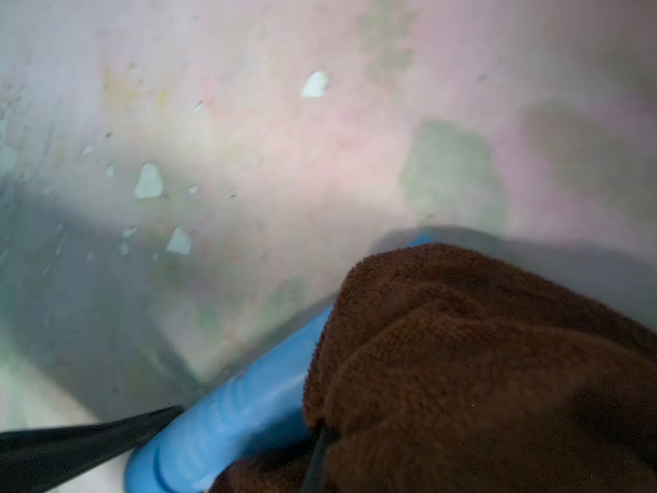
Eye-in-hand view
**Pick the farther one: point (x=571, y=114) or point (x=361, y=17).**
Point (x=361, y=17)

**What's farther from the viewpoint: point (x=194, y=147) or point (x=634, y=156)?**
Point (x=194, y=147)

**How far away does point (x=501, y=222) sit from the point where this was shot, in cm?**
Around 8.7 cm

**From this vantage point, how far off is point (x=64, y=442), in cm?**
Around 11.6 cm

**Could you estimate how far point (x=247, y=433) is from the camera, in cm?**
Around 10.2 cm

